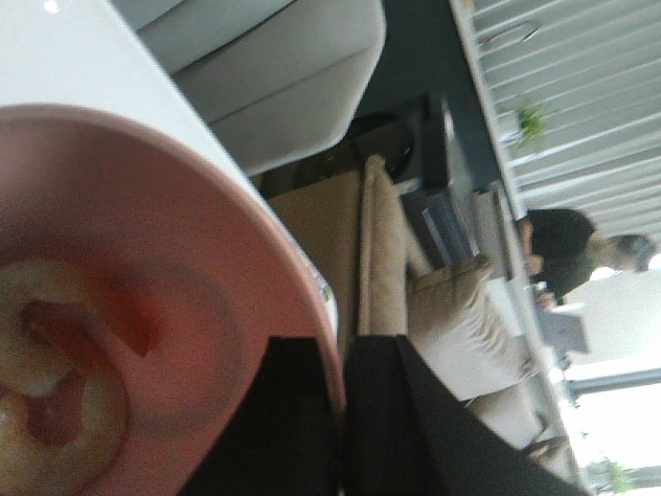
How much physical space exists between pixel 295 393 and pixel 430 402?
0.024 m

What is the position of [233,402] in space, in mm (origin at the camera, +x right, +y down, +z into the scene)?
(-29, 47, 157)

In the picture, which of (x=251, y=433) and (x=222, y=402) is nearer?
(x=251, y=433)

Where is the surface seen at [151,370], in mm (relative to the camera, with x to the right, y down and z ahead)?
(-58, 40, 168)

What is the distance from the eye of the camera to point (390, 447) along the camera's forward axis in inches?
3.34

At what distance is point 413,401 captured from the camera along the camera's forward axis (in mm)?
89

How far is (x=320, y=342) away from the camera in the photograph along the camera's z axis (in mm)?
106

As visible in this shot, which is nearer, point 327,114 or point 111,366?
point 111,366

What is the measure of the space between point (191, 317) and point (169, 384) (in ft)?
0.076

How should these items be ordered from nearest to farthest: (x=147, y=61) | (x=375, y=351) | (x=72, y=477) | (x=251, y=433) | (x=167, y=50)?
(x=251, y=433) < (x=375, y=351) < (x=72, y=477) < (x=147, y=61) < (x=167, y=50)

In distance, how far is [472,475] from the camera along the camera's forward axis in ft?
0.229

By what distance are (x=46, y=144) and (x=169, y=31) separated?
93.8 cm

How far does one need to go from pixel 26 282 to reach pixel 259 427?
0.355 ft

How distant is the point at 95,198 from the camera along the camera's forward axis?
0.141 m

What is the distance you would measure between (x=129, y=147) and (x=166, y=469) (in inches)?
3.79

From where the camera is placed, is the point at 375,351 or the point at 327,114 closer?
the point at 375,351

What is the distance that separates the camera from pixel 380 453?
0.083 metres

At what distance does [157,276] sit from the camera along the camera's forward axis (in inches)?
6.43

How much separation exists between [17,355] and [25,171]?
0.061 m

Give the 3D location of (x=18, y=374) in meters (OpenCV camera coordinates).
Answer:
(-0.093, 0.038, 0.156)

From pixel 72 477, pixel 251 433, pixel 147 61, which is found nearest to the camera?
pixel 251 433

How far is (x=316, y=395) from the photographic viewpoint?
93 mm

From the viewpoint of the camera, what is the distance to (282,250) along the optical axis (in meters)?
0.109
